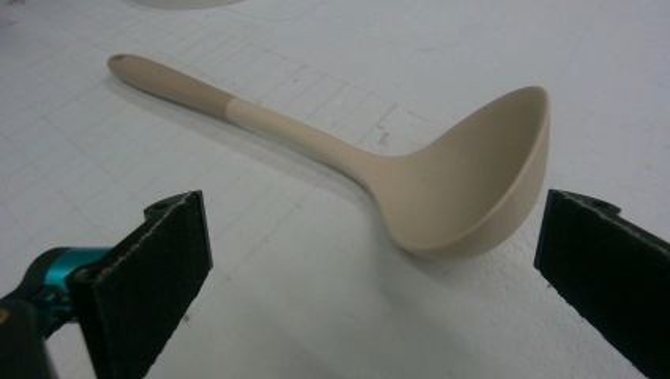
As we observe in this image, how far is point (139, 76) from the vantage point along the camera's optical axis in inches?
9.23

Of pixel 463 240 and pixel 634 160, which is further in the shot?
pixel 634 160

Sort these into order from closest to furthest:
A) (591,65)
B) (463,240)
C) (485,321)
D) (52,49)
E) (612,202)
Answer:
1. (463,240)
2. (485,321)
3. (612,202)
4. (591,65)
5. (52,49)

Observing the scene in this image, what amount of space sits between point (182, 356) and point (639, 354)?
140mm

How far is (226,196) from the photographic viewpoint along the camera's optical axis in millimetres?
182

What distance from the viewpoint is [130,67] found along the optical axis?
23.9cm

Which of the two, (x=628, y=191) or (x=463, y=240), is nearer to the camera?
(x=463, y=240)

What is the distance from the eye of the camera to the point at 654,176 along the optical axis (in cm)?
17.0

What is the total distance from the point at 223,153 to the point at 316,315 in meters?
0.112

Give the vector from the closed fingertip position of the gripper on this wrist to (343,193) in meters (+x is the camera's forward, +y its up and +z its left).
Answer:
(0.066, 0.004, 0.004)

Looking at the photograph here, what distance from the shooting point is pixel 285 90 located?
23.5cm

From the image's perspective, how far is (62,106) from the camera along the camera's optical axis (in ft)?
0.797

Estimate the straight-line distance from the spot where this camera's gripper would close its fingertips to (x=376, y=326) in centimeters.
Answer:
5.4

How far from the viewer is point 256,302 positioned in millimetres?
146

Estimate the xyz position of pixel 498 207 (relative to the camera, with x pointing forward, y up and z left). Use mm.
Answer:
(105, -6, -50)

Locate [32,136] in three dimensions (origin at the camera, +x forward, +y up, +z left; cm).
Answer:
(22.6, 3.5, 20.0)

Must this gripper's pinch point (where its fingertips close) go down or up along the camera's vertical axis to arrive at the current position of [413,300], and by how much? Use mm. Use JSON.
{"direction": "down", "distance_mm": 40}

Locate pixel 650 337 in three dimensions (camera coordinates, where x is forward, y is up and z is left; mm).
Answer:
(69, -30, -63)

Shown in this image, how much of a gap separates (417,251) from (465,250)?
21 millimetres

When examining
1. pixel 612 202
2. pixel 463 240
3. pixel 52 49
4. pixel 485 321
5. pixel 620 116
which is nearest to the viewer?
pixel 463 240

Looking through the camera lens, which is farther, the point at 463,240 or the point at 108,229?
the point at 108,229

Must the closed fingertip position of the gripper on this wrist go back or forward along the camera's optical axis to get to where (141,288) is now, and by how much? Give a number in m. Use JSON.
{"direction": "back", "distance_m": 0.053}

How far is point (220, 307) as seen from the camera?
14.5 centimetres

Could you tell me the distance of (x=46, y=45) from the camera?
301 mm

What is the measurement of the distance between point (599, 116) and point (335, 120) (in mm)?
155

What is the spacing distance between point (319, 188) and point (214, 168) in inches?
2.52

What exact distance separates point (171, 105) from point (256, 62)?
0.229ft
